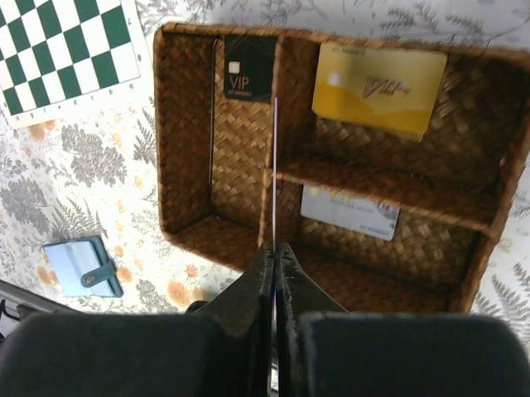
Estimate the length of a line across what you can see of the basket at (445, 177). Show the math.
Real size ≈ 26.2 cm
Edge pixels: (158, 154), (515, 188)
Size in pixels = √((515 − 158)² + (188 − 154)²) = 359 px
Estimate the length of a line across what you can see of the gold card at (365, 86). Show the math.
Real size ≈ 8.9 cm
Edge pixels: (316, 78), (435, 98)
Size in pixels = √((435 − 316)² + (98 − 78)²) = 121 px
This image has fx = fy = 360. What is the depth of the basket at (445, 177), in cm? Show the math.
Distance = focal length × real size / size in pixels = 360 × 26.2 / 359 = 26.3 cm
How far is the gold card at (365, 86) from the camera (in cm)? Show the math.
Distance = focal length × real size / size in pixels = 360 × 8.9 / 121 = 26.5 cm
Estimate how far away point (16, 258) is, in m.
0.710
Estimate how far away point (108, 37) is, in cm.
39.7
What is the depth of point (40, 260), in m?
0.662
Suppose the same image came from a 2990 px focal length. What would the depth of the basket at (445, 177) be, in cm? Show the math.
Distance = focal length × real size / size in pixels = 2990 × 26.2 / 359 = 218.2 cm
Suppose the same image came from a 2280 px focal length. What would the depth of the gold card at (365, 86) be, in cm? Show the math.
Distance = focal length × real size / size in pixels = 2280 × 8.9 / 121 = 167.7 cm
